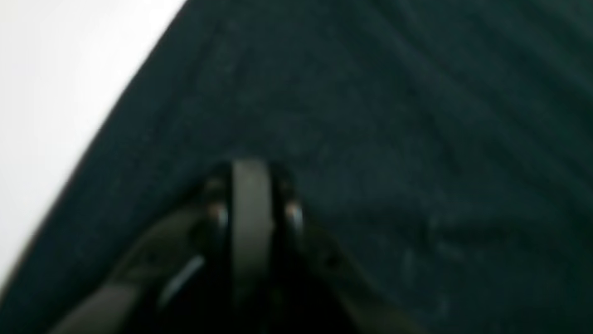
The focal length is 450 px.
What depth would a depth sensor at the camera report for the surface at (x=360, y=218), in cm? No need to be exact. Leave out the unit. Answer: 15
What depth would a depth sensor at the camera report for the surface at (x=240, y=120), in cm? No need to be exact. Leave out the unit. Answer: 14
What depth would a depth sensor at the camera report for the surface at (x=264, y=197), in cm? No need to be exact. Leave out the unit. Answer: 11
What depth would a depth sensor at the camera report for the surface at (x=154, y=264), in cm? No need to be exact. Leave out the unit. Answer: 8
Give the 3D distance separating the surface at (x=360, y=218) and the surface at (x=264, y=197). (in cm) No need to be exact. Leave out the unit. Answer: 5
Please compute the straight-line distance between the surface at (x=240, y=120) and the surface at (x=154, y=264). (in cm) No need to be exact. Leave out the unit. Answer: 7
